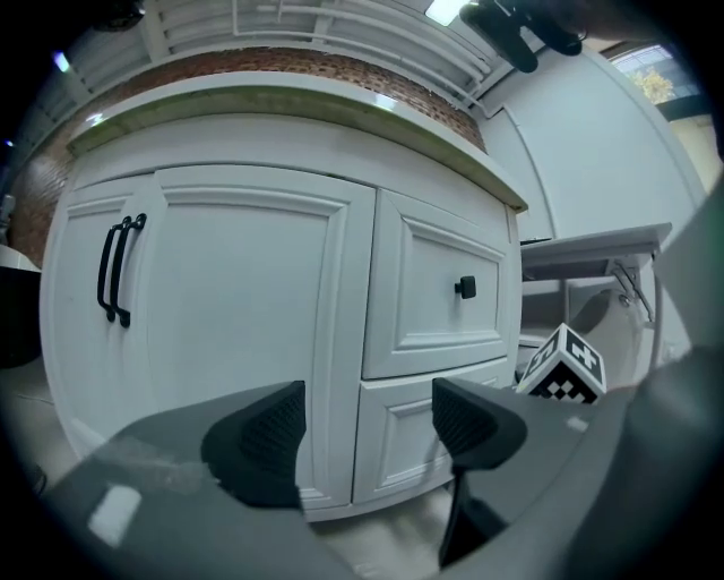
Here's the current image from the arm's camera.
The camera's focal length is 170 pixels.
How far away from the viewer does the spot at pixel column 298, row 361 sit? 0.153 meters
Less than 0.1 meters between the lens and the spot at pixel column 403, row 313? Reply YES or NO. NO
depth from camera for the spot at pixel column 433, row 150 0.196 meters
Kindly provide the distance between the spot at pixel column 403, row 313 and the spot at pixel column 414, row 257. 0.068 meters
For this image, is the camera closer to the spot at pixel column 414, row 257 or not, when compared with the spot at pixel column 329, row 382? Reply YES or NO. NO
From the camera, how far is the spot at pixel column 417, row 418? 0.193 meters
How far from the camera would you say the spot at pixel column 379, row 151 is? 0.183 meters
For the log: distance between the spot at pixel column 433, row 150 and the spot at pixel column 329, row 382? 0.331 meters
